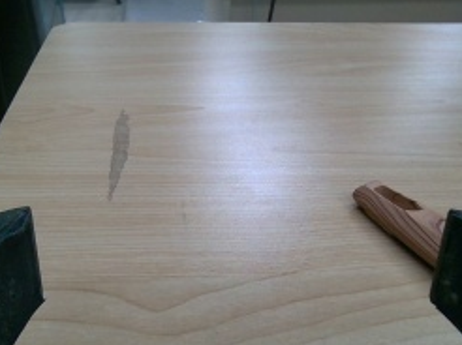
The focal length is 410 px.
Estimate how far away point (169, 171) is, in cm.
21.8
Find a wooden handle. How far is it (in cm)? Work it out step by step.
Position in the image: (408, 222)
Edges: (391, 233), (414, 201)
Size in pixels = √((414 - 391)² + (233 - 201)²) = 39 px
Actual size ≈ 1.7 cm
Depth = focal length · actual size / size in pixels = 410 · 1.7 / 39 = 17.9 cm
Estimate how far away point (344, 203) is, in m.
0.201
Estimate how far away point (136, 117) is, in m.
0.262
